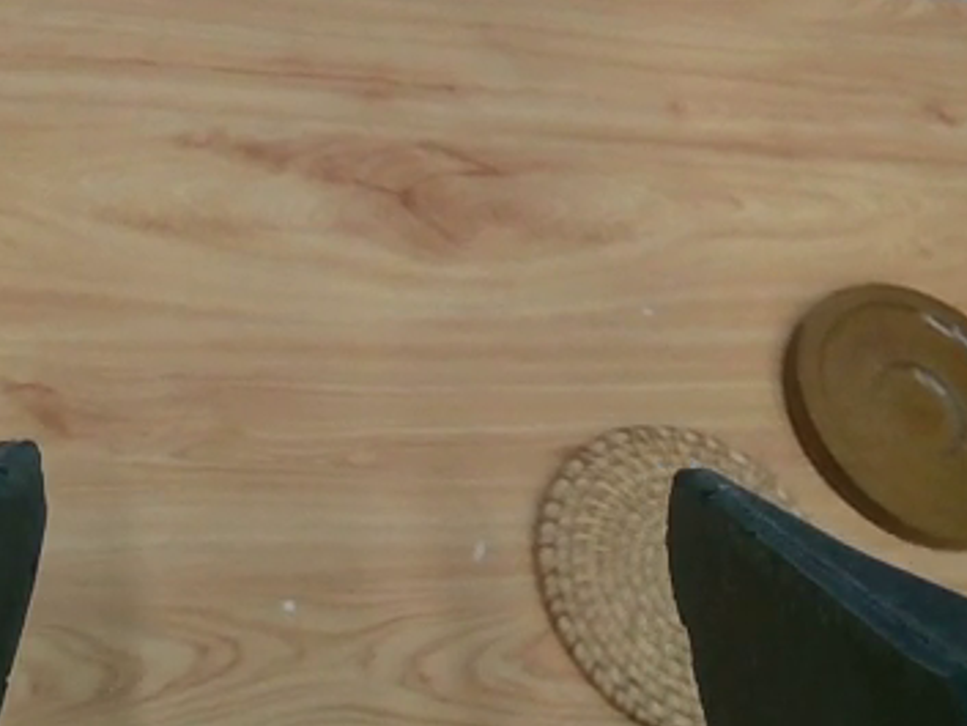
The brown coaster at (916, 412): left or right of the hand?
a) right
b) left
a) right
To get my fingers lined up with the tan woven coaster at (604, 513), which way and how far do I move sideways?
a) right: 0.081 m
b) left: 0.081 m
a) right: 0.081 m
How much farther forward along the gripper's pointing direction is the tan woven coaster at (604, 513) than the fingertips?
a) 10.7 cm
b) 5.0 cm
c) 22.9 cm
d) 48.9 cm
a) 10.7 cm
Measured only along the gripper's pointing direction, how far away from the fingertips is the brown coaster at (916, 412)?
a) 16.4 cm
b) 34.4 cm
a) 16.4 cm
